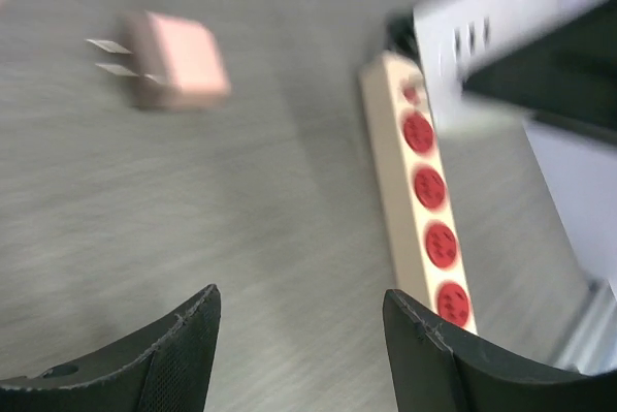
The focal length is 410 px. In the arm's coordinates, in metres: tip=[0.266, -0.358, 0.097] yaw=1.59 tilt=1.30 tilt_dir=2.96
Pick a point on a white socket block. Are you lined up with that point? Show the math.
White socket block: pixel (427, 257)
Going straight down, the gripper lands at: (214, 330)
Offset right in the image ~ 0.142 m
Offset up in the image ~ 0.061 m
Image right, in the arm's axes = (cos(yaw), sin(yaw)) = (cos(1.59), sin(1.59)) = (-0.019, 1.000)
Image up, in the arm's axes = (-sin(yaw), cos(yaw)) = (-1.000, -0.019)
Move = offset right * image right + offset up * image up = 0.142 * (-0.019, 1.000) + 0.061 * (-1.000, -0.019) = (-0.064, 0.141) m
New position = tip + move = (0.266, -0.358) + (-0.064, 0.141) = (0.202, -0.217) m
Distance to move = sqrt((-0.064)**2 + 0.141**2) = 0.155 m
Lined up (within 0.02 m)? 0.155 >= 0.02, so no
